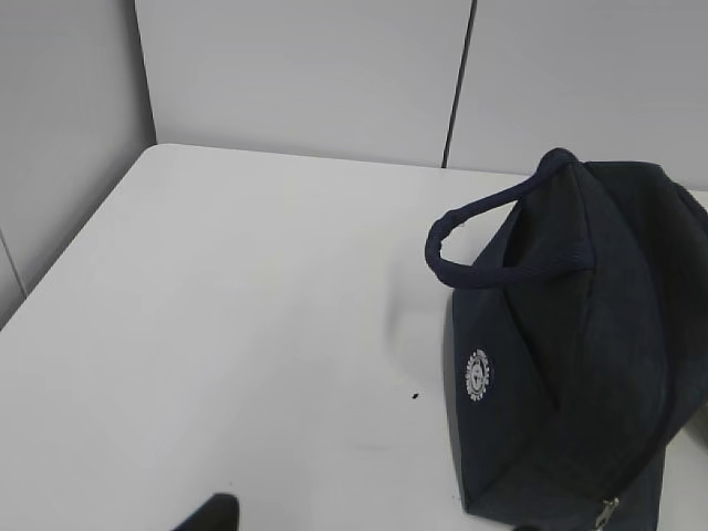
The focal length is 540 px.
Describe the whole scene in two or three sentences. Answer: A dark navy fabric bag with a looped handle and a small round white emblem stands on the right side of a white table. The rest of the tabletop is mostly bare, apart from a small dark speck. Plain light grey panels surround the table at the back and left.
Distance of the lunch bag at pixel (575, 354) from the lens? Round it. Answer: Roughly 31 centimetres from the viewpoint.
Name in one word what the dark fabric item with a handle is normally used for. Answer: Carrying
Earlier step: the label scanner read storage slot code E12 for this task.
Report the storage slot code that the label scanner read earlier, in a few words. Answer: Slot code E12
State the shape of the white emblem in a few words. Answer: Round, like a circular badge
